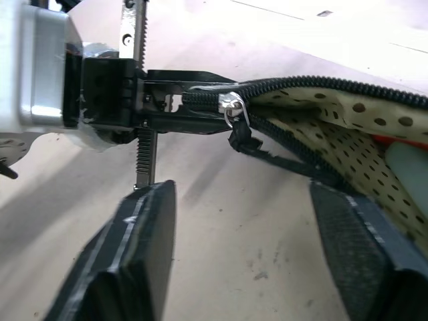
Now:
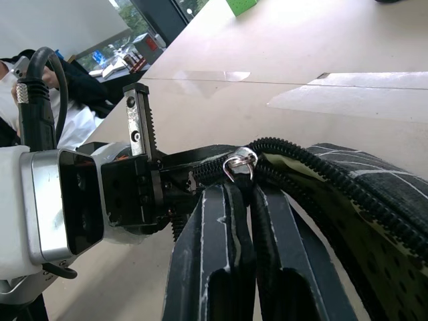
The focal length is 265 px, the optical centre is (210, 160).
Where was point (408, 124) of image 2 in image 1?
[396, 86]
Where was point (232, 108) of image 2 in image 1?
[217, 30]
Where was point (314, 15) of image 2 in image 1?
out of view
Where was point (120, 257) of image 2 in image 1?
[64, 167]
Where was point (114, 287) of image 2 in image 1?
[53, 196]
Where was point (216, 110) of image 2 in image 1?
[198, 28]
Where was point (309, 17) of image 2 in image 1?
out of view
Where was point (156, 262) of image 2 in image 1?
[102, 179]
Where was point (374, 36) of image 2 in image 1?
out of view
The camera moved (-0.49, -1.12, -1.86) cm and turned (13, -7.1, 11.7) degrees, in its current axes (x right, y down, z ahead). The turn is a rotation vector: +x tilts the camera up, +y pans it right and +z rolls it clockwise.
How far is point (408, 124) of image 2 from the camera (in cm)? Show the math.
Same point in image 1: (396, 86)
Lens distortion: small
Corrected for the turn = (396, 86) rotated by (-13, 7.1, -11.7) degrees = (423, 103)
Parallax in y = 103 − 124 = -21 px
Pixels from centre = 103 − 160 = -57 px
Depth = (focal length × move down − pixels from centre × move ahead) ÷ parallax = (265 × (-1.12) − (-57) × (-1.86)) ÷ (-21) = (-296.8 − 106.02) ÷ (-21) = -402.82 ÷ (-21) = 19.2 cm
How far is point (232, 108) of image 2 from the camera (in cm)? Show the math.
Same point in image 1: (217, 30)
Lens distortion: small
Corrected for the turn = (217, 30) rotated by (-13, 7.1, -11.7) degrees = (229, 95)
Parallax in y = 95 − 108 = -13 px
Pixels from centre = 95 − 160 = -65 px
Depth = (focal length × move down − pixels from centre × move ahead) ÷ parallax = (265 × (-1.12) − (-65) × (-1.86)) ÷ (-13) = (-296.8 − 120.9) ÷ (-13) = -417.7 ÷ (-13) = 32.1 cm
